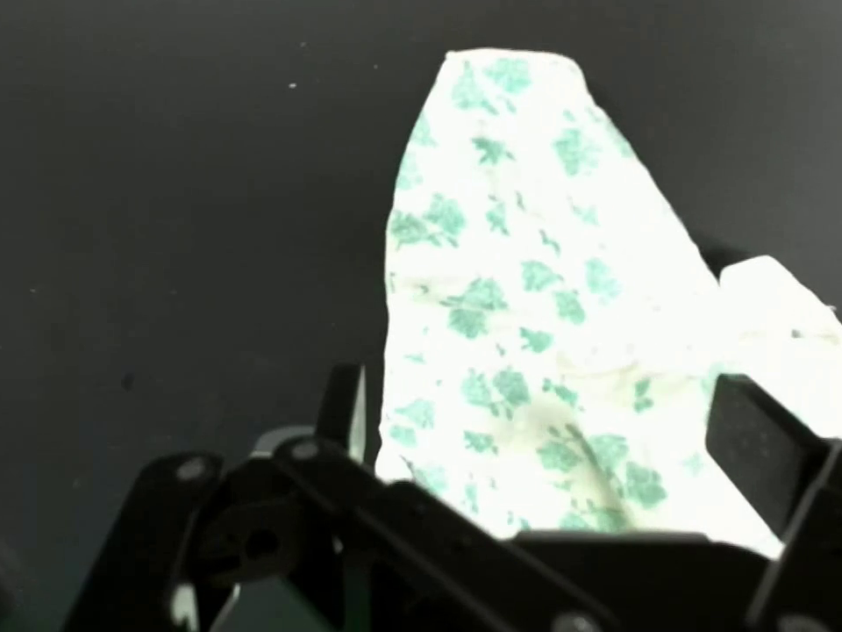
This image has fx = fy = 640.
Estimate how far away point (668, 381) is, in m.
0.20
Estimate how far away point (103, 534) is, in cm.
32.7
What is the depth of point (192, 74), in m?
0.21
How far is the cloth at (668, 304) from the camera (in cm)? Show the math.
Physical size ≈ 13.8 cm
Endpoints: (387, 286), (835, 315)
Apparent size = √((835 - 387)² + (315 - 286)²) = 449 px
Depth = focal length × physical size / apparent size = 640 × 13.8 / 449 = 19.7 cm
